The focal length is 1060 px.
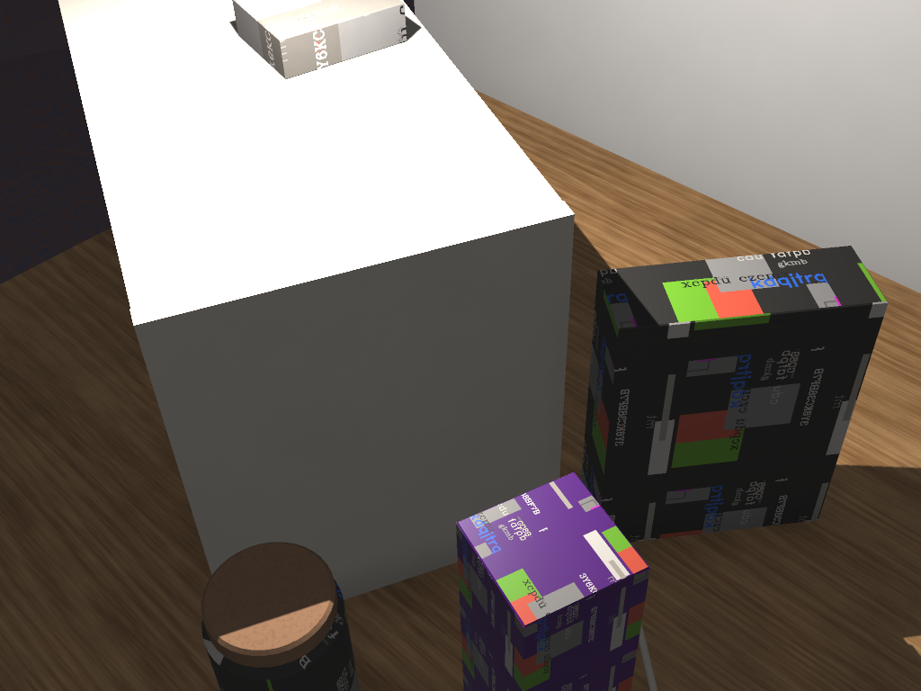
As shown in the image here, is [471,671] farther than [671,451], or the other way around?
[671,451]

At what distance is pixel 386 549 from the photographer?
710 mm

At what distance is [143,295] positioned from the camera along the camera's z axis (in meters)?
0.54

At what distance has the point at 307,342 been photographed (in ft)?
1.87

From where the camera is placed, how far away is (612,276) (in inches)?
25.63

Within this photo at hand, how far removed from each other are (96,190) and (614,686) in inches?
90.22

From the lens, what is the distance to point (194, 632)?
71.3cm

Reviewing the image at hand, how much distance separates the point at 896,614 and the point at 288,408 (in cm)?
42.9

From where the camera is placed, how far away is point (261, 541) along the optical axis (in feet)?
2.16

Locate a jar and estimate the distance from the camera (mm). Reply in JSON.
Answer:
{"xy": [277, 623], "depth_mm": 548}

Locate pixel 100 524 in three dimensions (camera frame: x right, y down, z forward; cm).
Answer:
(-26.5, 13.2, 78.3)

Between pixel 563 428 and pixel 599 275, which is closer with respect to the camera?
pixel 599 275

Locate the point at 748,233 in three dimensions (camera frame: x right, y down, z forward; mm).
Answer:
(277, -108, 1021)

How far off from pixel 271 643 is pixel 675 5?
70.4 cm

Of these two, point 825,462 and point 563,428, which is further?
point 563,428

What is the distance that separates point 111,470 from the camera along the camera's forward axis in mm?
821

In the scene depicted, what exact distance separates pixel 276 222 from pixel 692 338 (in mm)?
250

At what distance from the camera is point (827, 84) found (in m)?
0.91
